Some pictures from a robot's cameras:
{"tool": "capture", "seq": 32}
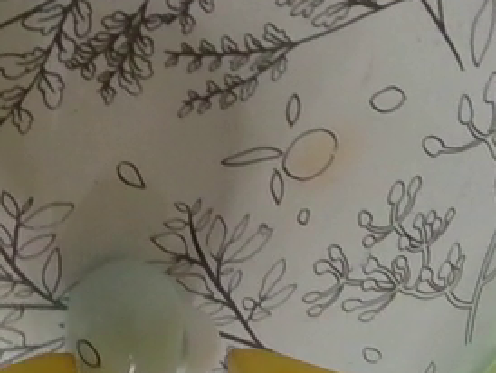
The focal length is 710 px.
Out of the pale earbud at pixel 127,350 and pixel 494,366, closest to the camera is the pale earbud at pixel 127,350.
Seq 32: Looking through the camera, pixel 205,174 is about 10 cm away.
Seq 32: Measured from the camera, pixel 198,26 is 8 cm away.
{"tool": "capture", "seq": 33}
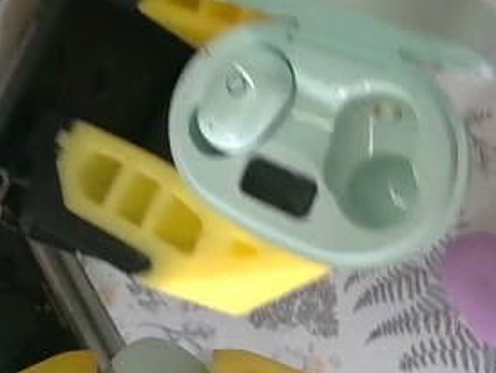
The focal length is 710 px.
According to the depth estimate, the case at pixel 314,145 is 13 cm from the camera.
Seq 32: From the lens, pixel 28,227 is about 9 cm away.
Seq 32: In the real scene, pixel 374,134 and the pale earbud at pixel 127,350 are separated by 5 cm, point to point.
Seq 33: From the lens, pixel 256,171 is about 14 cm away.
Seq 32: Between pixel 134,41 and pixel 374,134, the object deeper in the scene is pixel 374,134.
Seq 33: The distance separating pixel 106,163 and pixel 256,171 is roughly 4 cm.
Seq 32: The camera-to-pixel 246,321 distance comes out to 12 cm.
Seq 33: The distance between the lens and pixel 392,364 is 40 cm.
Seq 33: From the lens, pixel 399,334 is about 41 cm away.
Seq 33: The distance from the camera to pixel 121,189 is 16 cm.
